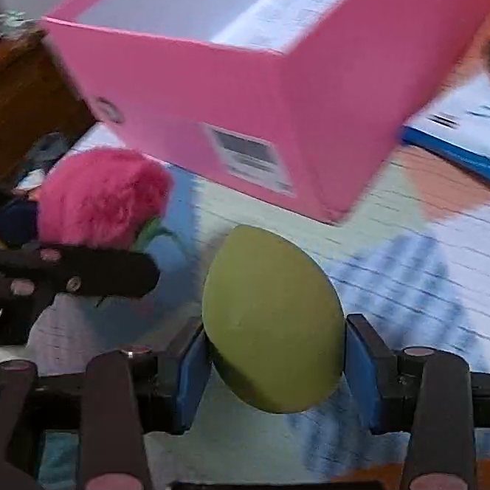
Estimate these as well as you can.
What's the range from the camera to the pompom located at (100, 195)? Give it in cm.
Approx. 19 centimetres.
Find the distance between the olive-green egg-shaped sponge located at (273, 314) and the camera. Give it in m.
Approx. 0.13 metres.
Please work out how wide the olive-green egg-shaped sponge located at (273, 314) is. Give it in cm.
Approx. 3 centimetres.
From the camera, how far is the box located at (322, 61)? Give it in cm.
Approx. 23 centimetres.
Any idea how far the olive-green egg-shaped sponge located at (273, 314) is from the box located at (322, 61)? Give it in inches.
Approx. 5 inches.
